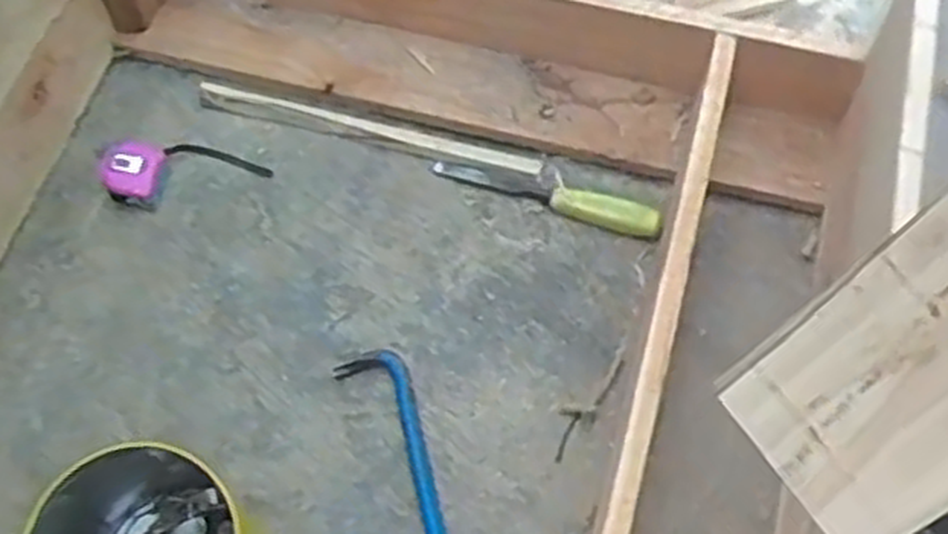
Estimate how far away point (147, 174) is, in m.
0.979
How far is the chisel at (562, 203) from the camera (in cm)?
99.5
